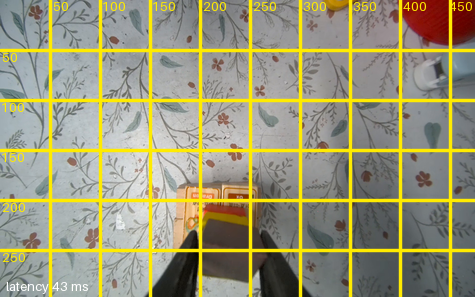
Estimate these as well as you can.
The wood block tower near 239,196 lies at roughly 132 mm from the camera.
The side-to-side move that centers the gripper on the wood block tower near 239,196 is 10 mm to the right.
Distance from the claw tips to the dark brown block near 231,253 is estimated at 20 mm.
